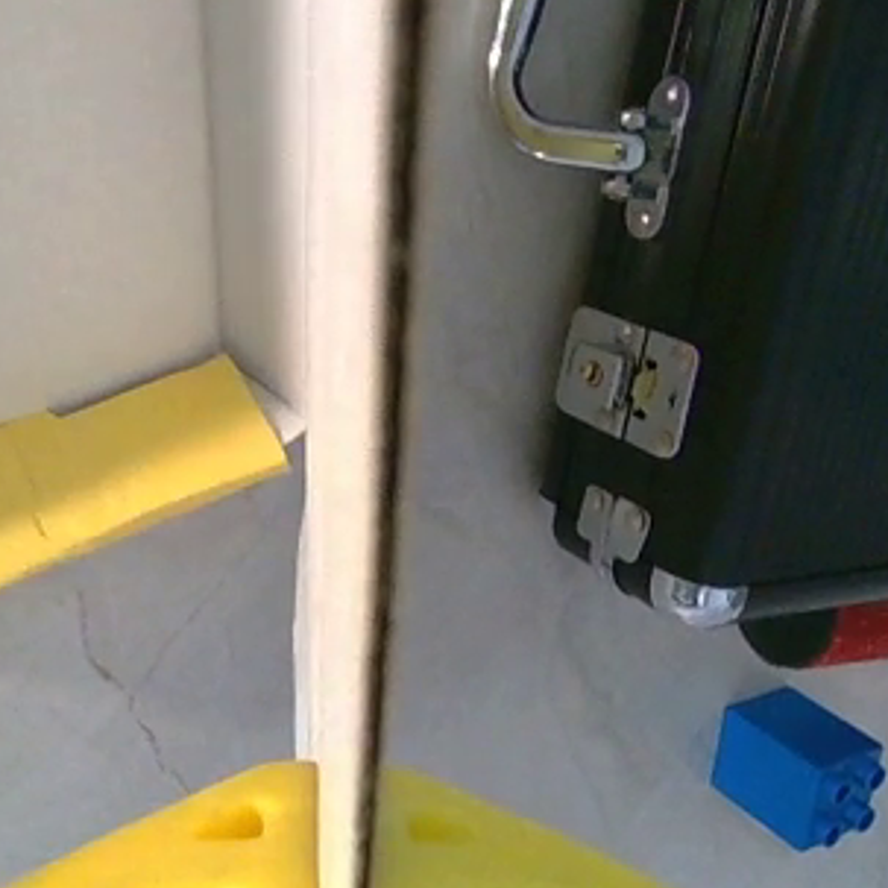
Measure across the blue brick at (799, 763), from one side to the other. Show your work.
Real size ≈ 4.2 cm
Opposite edges: (762, 822), (832, 714)
Size in the image = √((832 - 762)² + (822 - 714)²) = 129 px
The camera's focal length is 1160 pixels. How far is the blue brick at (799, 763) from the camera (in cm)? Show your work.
Depth = focal length · real size / size in the image = 1160 · 4.2 / 129 = 37.8 cm
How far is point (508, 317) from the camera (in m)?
0.29
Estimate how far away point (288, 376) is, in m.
0.26
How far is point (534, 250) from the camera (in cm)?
28.5
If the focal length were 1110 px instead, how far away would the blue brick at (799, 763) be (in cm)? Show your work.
Depth = focal length · real size / size in the image = 1110 · 4.2 / 129 = 36.1 cm
